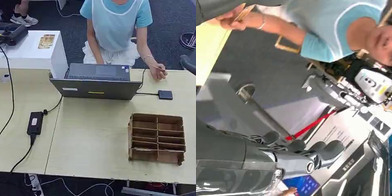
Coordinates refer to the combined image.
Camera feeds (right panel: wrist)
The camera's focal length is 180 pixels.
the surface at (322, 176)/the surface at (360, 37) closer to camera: surface at (360, 37)
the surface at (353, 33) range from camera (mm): 723
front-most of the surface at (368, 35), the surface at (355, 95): surface at (368, 35)
